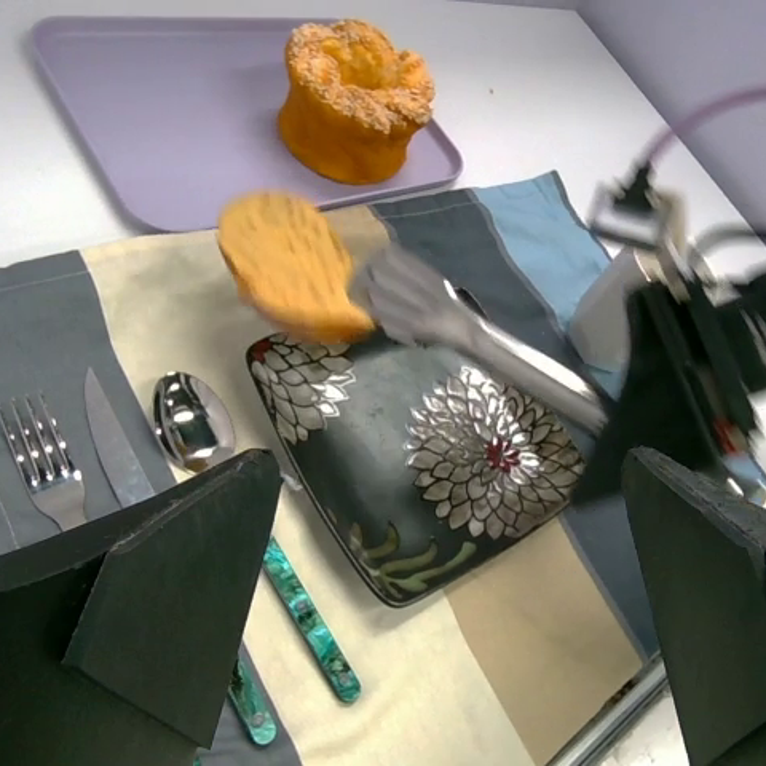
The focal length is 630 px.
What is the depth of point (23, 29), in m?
0.470
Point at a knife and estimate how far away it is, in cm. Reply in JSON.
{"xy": [133, 487], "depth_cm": 34.3}
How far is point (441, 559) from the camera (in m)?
0.384
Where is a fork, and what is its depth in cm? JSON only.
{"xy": [55, 482], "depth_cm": 32.7}
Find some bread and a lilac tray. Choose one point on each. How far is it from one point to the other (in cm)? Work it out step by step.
Bread: at (359, 99), depth ~ 47.3 cm
Lilac tray: at (171, 102), depth ~ 49.4 cm
Difference across the image ~ 15.5 cm
Depth difference = 49.4 - 47.3 = 2.1 cm
Straight-line distance = sqrt(difference across the image**2 + depth difference**2) = sqrt(15.5**2 + 2.1**2) = 15.6 cm
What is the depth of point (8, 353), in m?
0.345
